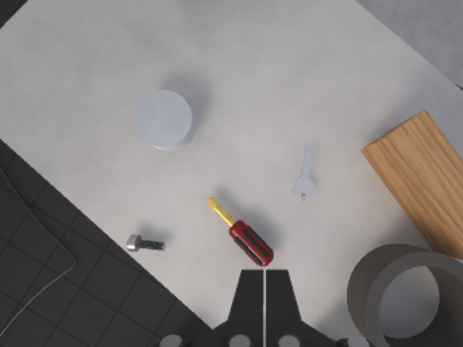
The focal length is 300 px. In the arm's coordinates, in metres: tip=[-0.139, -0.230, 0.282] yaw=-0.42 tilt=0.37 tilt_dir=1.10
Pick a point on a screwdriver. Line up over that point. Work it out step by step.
Screwdriver: pixel (244, 236)
Going straight down, the gripper lands at: (260, 234)
Offset right in the picture ≈ -0.014 m
Offset up in the picture ≈ -0.001 m
Picture right, in the arm's axes = (cos(yaw), sin(yaw)) = (cos(-0.42), sin(-0.42)) = (0.913, -0.408)
Picture up, in the arm's axes = (-sin(yaw), cos(yaw)) = (0.408, 0.913)
Move = offset right · picture right + offset up · picture up = -0.014 · (0.913, -0.408) + (-0.001) · (0.408, 0.913) = (-0.013, 0.005) m
Goal = tip + move = (-0.139, -0.230) + (-0.013, 0.005) = (-0.152, -0.225) m
Distance to move = √((-0.013)² + 0.005²) = 0.014 m
Lined up before the move (within 0.02 m)? 0.014 < 0.02, so yes
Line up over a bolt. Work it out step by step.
Bolt: pixel (141, 243)
Going straight down, the gripper lands at: (260, 234)
Offset right in the picture ≈ -0.107 m
Offset up in the picture ≈ -0.007 m
Picture right, in the arm's axes = (cos(yaw), sin(yaw)) = (cos(-0.42), sin(-0.42)) = (0.913, -0.408)
Picture up, in the arm's axes = (-sin(yaw), cos(yaw)) = (0.408, 0.913)
Move = offset right · picture right + offset up · picture up = -0.107 · (0.913, -0.408) + (-0.007) · (0.408, 0.913) = (-0.101, 0.037) m
Goal = tip + move = (-0.139, -0.230) + (-0.101, 0.037) = (-0.240, -0.193) m
Distance to move = √((-0.101)² + 0.037²) = 0.108 m
Lined up before the move (within 0.02 m)? 0.108 ≥ 0.02, so no
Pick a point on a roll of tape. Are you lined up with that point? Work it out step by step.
Roll of tape: pixel (448, 326)
Going straight down, the gripper lands at: (260, 234)
Offset right in the picture ≈ 0.162 m
Offset up in the picture ≈ -0.076 m
Picture right, in the arm's axes = (cos(yaw), sin(yaw)) = (cos(-0.42), sin(-0.42)) = (0.913, -0.408)
Picture up, in the arm's axes = (-sin(yaw), cos(yaw)) = (0.408, 0.913)
Move = offset right · picture right + offset up · picture up = 0.162 · (0.913, -0.408) + (-0.076) · (0.408, 0.913) = (0.117, -0.135) m
Goal = tip + move = (-0.139, -0.230) + (0.117, -0.135) = (-0.022, -0.365) m
Distance to move = √(0.117² + (-0.135)²) = 0.179 m
Lined up (within 0.02 m)? 0.179 ≥ 0.02, so no
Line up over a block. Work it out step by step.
Block: pixel (438, 189)
Going straight down, the gripper lands at: (260, 234)
Offset right in the picture ≈ 0.136 m
Offset up in the picture ≈ 0.040 m
Picture right, in the arm's axes = (cos(yaw), sin(yaw)) = (cos(-0.42), sin(-0.42)) = (0.913, -0.408)
Picture up, in the arm's axes = (-sin(yaw), cos(yaw)) = (0.408, 0.913)
Move = offset right · picture right + offset up · picture up = 0.136 · (0.913, -0.408) + 0.040 · (0.408, 0.913) = (0.140, -0.019) m
Goal = tip + move = (-0.139, -0.230) + (0.140, -0.019) = (0.001, -0.249) m
Distance to move = √(0.140² + (-0.019)²) = 0.141 m
Lined up before the move (within 0.02 m)? 0.141 ≥ 0.02, so no
